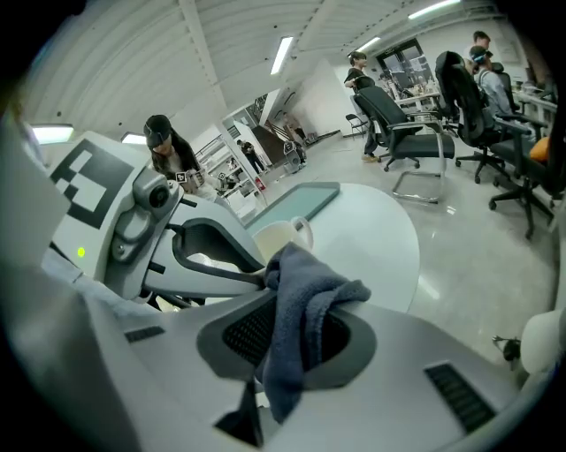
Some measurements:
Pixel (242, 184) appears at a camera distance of twelve feet.
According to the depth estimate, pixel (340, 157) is nine feet from the camera.
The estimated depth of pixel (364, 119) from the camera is ten feet.
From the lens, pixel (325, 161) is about ten feet away.
